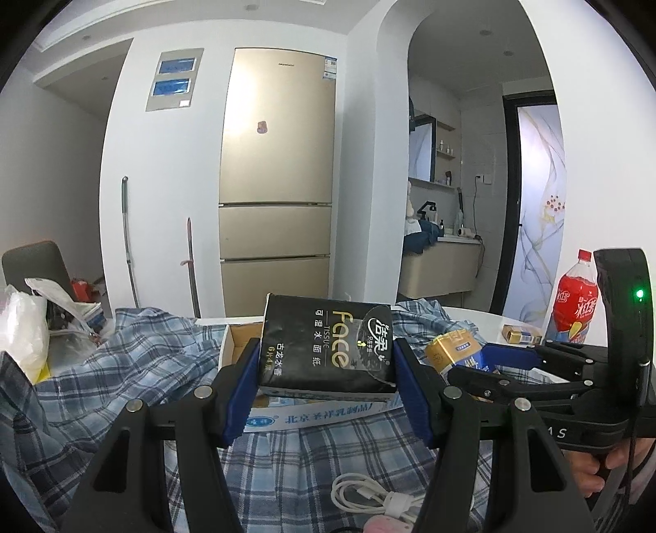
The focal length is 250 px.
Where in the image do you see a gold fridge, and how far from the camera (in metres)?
(279, 172), 1.028 metres

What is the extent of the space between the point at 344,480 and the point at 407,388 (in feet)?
0.51

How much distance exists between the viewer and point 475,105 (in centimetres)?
161.9

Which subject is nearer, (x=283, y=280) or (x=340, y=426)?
(x=340, y=426)

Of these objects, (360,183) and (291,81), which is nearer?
(291,81)

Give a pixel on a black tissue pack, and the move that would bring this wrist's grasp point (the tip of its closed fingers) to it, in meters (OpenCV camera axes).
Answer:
[328,342], offset (0.001, -0.005, -0.021)

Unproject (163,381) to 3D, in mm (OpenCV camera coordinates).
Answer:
(-200, 127, 240)

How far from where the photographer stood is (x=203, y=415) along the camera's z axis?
0.195 ft

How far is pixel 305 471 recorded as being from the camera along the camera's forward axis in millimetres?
173

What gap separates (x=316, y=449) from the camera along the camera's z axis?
19.9 cm

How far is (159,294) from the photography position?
1.41 m

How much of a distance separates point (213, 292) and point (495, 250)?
85.29 inches

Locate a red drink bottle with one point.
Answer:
[574,299]

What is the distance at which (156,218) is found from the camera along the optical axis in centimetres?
128.4

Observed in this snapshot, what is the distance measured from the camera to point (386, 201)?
1.33 metres

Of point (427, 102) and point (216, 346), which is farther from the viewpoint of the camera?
point (427, 102)

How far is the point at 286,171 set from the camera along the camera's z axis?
103.7cm

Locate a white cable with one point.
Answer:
(369, 494)

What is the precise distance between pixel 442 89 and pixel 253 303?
241.6 cm

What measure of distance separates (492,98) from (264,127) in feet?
6.57

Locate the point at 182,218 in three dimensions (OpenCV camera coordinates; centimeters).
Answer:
(-90.6, -36.0, 135.2)
